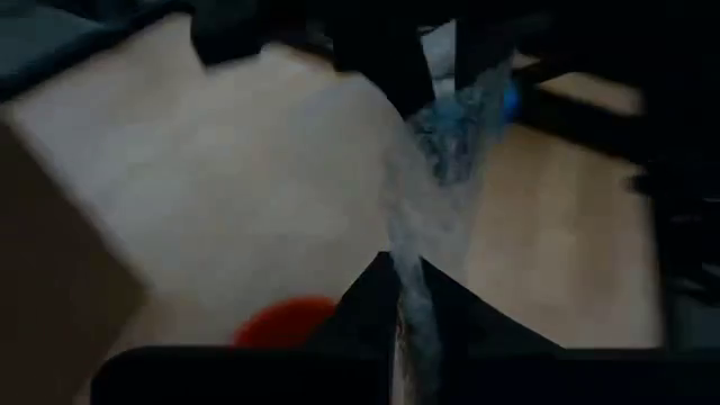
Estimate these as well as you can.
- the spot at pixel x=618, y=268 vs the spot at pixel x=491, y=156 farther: the spot at pixel x=491, y=156
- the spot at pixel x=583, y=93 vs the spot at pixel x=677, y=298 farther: the spot at pixel x=583, y=93
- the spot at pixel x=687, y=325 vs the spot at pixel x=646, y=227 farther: the spot at pixel x=646, y=227
